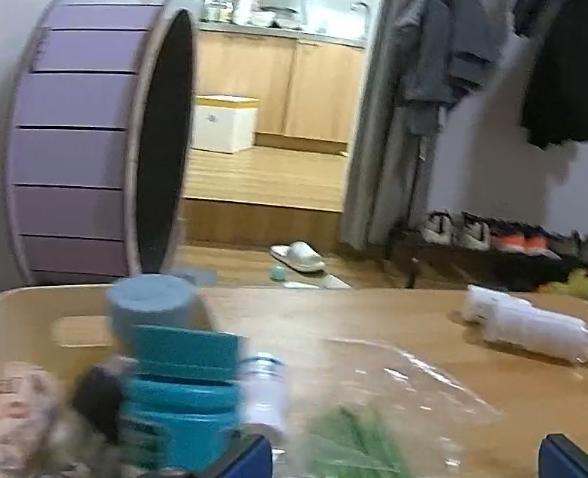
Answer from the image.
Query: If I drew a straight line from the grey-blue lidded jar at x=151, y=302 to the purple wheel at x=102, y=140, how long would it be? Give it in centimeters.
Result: 83.2 cm
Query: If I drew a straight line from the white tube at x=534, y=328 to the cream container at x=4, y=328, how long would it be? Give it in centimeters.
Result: 40.1 cm
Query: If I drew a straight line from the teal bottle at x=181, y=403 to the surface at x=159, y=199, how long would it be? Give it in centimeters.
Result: 163.3 cm
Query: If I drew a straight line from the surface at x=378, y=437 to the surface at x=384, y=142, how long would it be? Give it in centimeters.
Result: 186.1 cm
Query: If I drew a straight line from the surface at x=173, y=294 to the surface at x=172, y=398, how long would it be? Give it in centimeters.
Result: 11.3 cm
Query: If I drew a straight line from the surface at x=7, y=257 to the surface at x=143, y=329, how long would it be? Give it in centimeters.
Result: 130.7 cm
